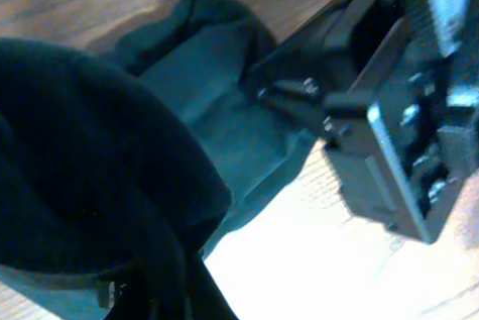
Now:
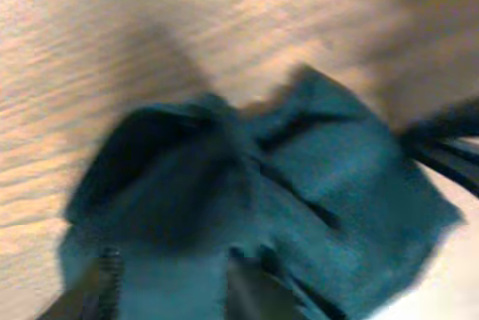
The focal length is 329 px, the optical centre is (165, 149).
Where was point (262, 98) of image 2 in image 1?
[150, 9]
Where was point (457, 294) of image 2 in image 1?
[331, 178]
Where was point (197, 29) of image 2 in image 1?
out of view
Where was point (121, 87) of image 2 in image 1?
out of view
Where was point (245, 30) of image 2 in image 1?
out of view
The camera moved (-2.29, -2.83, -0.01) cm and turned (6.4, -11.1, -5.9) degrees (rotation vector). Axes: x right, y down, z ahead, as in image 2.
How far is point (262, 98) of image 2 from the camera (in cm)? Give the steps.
In image 1: (150, 9)
Lens distortion: small
Corrected for the turn = (150, 9) rotated by (-6.4, 11.1, 5.9) degrees = (226, 52)
Shift in y = 52 − 98 = -46 px
Pixels from centre = 52 − 149 = -97 px
Depth = (focal length × move down − pixels from centre × move ahead) ÷ shift = (329 × (-2.83) − (-97) × (-0.01)) ÷ (-46) = (-931.07 − 0.97) ÷ (-46) = -932.04 ÷ (-46) = 20.3 cm
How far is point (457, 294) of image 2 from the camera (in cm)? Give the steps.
In image 1: (331, 178)
Lens distortion: small
Corrected for the turn = (331, 178) rotated by (-6.4, 11.1, 5.9) degrees = (419, 245)
Shift in y = 245 − 294 = -49 px
Pixels from centre = 245 − 149 = 96 px
Depth = (focal length × move down − pixels from centre × move ahead) ÷ shift = (329 × (-2.83) − 96 × (-0.01)) ÷ (-49) = (-931.07 − (-0.96)) ÷ (-49) = -930.11 ÷ (-49) = 19.0 cm
